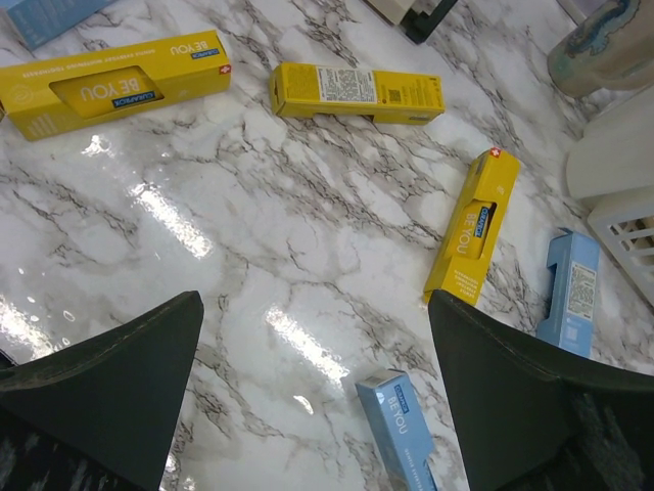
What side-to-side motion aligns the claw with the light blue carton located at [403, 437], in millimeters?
Approximately 62 mm right.
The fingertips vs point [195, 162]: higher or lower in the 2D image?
The fingertips are lower in the 2D image.
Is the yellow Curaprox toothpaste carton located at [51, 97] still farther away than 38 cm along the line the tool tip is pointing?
no
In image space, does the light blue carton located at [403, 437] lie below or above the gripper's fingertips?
The light blue carton located at [403, 437] appears below the gripper's fingertips in the image.
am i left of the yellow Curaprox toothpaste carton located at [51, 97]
no
